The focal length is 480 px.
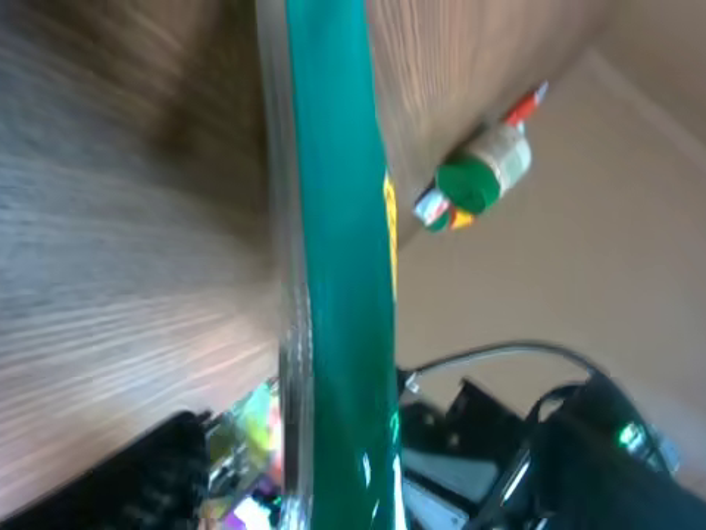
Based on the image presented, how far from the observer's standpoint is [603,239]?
0.766 m

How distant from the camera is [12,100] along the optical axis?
8.0cm

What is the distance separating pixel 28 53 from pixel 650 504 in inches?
4.35

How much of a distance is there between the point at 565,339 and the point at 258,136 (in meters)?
0.756

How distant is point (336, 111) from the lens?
0.312 ft

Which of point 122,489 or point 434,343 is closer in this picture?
point 122,489

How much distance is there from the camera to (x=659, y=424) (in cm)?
75.3

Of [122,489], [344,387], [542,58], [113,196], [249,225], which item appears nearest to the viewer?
[122,489]

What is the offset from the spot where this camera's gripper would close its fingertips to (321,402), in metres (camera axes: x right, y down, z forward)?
(-0.010, -0.006, 0.001)

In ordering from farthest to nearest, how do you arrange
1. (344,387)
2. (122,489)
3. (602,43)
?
(602,43) > (344,387) > (122,489)

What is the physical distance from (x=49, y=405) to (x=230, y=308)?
0.359 ft

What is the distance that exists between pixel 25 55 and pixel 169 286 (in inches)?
4.72

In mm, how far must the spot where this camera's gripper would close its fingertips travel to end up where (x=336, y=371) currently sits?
15

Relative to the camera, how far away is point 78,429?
0.231 metres

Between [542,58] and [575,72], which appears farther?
[575,72]

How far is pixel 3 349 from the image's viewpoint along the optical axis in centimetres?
13.2

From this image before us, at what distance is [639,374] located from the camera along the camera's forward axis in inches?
29.90

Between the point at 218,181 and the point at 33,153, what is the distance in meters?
0.065

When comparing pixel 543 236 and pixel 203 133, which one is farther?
pixel 543 236

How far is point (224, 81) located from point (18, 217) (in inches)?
2.12

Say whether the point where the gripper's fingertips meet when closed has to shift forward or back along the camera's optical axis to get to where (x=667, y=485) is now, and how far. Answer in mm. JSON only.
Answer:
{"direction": "back", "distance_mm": 33}

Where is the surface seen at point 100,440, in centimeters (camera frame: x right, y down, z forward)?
(-14.4, 10.0, 27.7)

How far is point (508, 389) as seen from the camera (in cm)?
79.3

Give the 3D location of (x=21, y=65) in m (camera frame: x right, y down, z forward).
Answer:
(-0.052, -0.031, 0.076)

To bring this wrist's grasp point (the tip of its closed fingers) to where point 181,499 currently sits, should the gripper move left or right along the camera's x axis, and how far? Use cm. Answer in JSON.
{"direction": "left", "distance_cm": 3.4}

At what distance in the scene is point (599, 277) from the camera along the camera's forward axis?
2.519ft

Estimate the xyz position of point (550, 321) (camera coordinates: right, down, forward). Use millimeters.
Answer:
(332, 95, 783)
